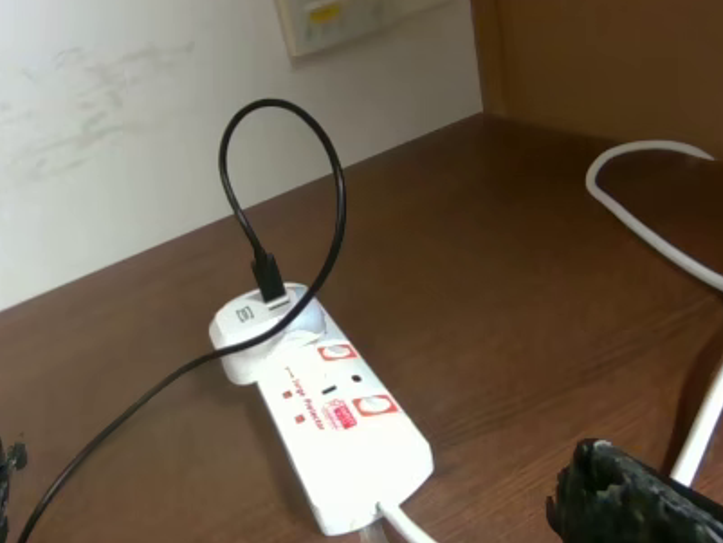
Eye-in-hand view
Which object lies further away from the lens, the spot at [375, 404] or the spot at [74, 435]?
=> The spot at [74, 435]
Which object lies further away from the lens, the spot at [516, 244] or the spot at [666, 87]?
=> The spot at [666, 87]
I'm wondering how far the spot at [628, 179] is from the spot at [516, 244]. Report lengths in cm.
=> 13.8 centimeters
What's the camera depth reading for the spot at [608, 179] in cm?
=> 55.0 centimeters
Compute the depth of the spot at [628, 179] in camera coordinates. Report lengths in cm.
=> 54.3 centimeters
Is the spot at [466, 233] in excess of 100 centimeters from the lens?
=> No
